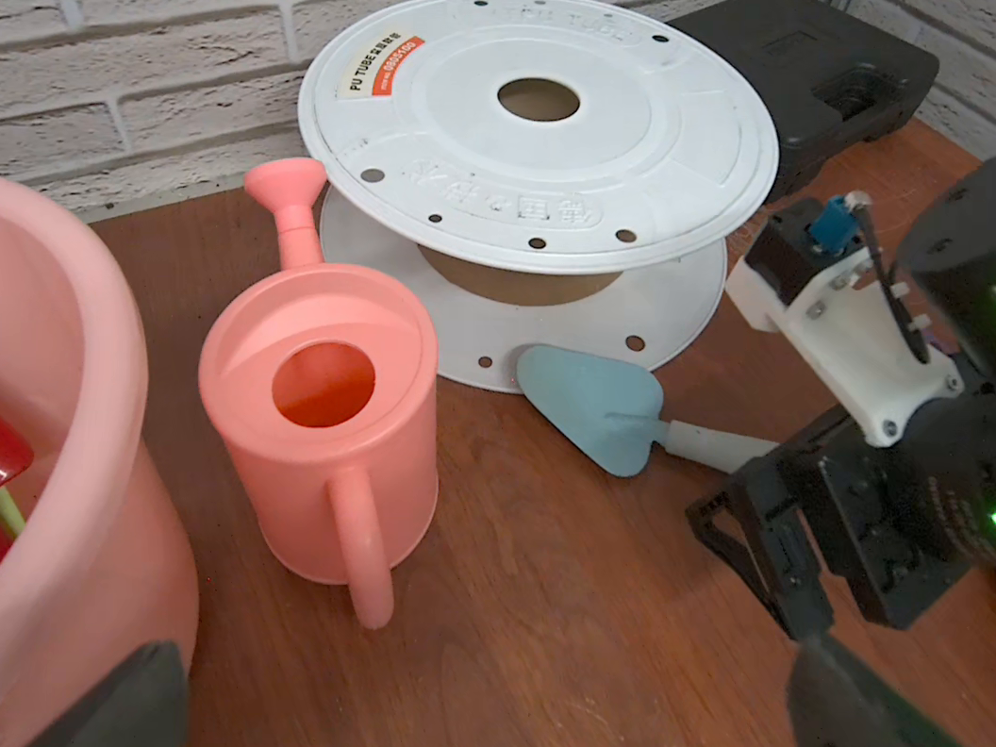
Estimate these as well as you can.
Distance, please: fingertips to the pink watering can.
7.3 in
